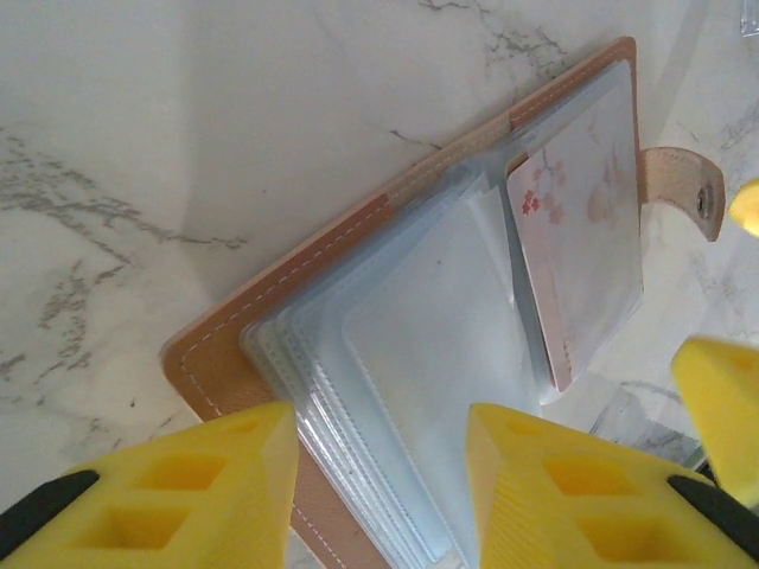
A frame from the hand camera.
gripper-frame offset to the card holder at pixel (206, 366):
left 1.4 inches, then up 0.5 inches, then forward 0.1 inches
